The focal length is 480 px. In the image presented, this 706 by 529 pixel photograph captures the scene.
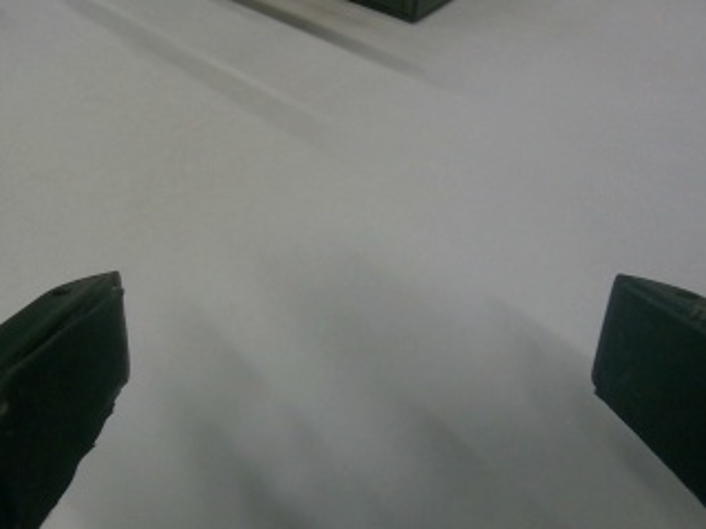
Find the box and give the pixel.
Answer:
[400, 12]

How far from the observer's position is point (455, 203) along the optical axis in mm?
180

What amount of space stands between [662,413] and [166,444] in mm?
111

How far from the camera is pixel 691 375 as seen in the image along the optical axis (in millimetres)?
75

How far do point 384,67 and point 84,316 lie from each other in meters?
0.207

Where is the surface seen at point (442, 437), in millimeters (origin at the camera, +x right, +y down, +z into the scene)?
(23, 45, 127)

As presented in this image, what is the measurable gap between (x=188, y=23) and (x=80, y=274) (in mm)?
185

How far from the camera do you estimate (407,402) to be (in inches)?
5.22

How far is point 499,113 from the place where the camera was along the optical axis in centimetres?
21.5

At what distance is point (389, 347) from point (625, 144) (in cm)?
13.4

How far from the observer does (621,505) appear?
117mm

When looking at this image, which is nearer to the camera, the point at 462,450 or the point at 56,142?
the point at 462,450

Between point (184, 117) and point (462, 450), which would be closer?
point (462, 450)

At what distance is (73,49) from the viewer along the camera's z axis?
0.839ft

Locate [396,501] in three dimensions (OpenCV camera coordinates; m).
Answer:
(0.010, 0.057, 0.117)

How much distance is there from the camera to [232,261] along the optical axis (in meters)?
0.163

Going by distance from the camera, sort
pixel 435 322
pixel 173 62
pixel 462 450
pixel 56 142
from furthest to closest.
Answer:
pixel 173 62, pixel 56 142, pixel 435 322, pixel 462 450

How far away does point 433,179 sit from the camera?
0.618 feet
